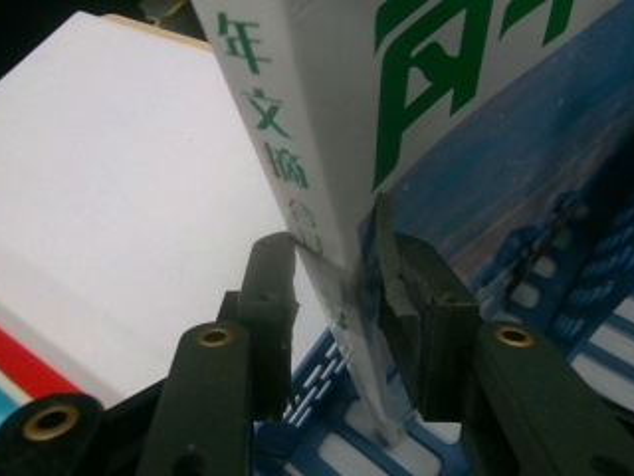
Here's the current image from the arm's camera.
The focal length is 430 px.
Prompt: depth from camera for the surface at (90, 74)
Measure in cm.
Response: 44.9 cm

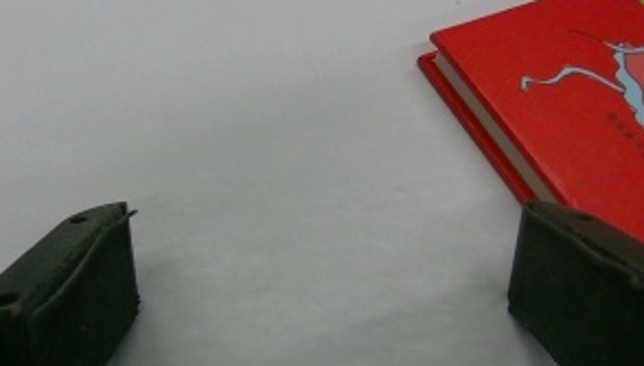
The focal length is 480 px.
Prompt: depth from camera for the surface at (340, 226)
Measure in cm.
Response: 11.0 cm

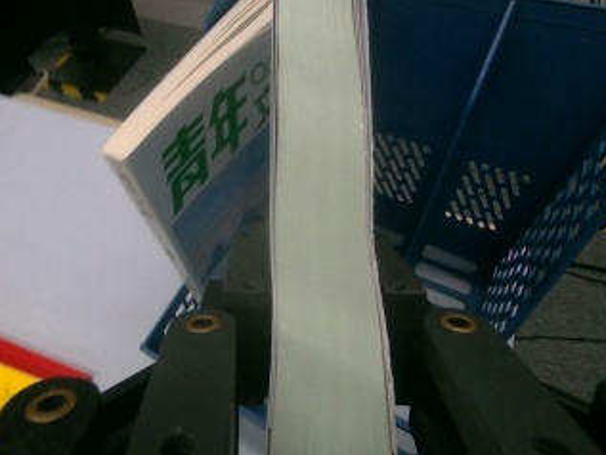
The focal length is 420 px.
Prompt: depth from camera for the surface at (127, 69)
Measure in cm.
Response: 160.9 cm

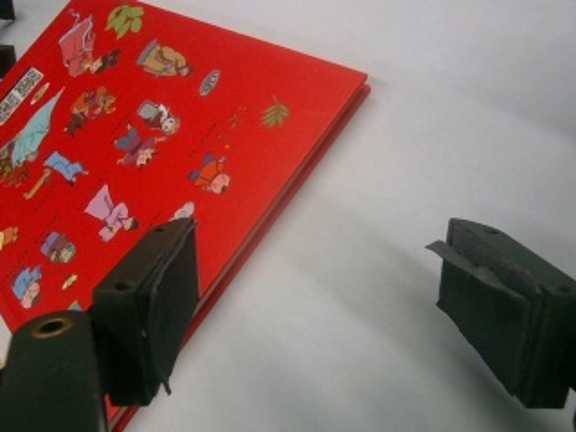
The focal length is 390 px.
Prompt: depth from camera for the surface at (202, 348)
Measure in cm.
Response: 14.5 cm

